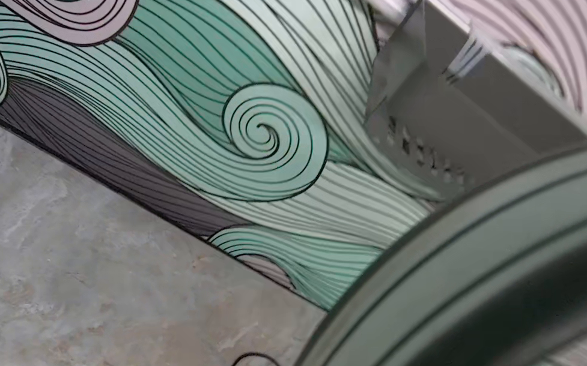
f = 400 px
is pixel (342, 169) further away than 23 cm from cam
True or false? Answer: true
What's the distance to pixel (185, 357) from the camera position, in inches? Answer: 18.3 in, roughly.
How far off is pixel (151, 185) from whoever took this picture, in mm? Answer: Estimated at 580 mm.
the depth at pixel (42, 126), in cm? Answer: Depth: 55.3 cm.
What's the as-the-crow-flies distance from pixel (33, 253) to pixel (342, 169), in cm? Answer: It comes to 38.2 cm.
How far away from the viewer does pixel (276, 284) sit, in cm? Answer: Maybe 61.3 cm.
